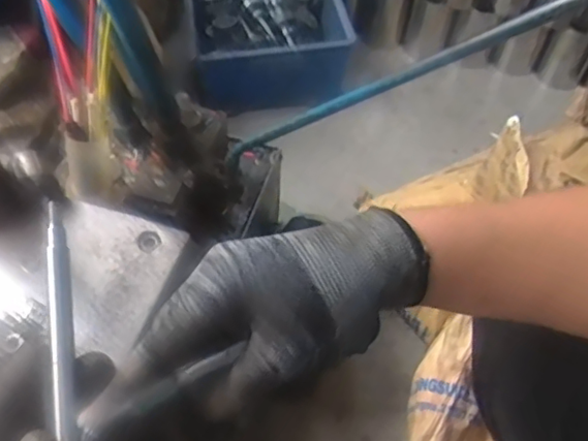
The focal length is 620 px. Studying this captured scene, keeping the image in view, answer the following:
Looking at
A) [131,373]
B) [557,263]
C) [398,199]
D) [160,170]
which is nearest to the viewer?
[131,373]

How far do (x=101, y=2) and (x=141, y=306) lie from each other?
0.879 feet

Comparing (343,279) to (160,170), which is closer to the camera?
(343,279)

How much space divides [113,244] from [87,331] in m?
0.084

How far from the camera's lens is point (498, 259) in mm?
360

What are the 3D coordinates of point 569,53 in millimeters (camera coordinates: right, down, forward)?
(509, -308, 1240)

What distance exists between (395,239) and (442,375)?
0.371m

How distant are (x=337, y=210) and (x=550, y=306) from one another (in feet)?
2.360

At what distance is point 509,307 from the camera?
374mm

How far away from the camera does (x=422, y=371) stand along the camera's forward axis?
0.669 meters

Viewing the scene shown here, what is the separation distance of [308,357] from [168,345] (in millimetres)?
72

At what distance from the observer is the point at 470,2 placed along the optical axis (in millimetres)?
1236

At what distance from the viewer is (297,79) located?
1177 mm

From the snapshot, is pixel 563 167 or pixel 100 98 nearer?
pixel 100 98

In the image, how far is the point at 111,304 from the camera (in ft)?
1.560

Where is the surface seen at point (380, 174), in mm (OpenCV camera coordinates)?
(158, -84, 1192)

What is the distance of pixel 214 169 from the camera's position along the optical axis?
687mm

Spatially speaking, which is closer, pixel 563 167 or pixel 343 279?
pixel 343 279

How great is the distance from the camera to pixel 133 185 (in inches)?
25.63

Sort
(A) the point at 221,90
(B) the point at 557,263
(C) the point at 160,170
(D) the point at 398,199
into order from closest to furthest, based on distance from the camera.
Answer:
1. (B) the point at 557,263
2. (C) the point at 160,170
3. (D) the point at 398,199
4. (A) the point at 221,90

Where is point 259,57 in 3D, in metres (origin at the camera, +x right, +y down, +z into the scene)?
(-0.066, -0.289, 1.131)

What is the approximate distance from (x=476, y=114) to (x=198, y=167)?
2.642 ft

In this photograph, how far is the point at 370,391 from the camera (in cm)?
88.0
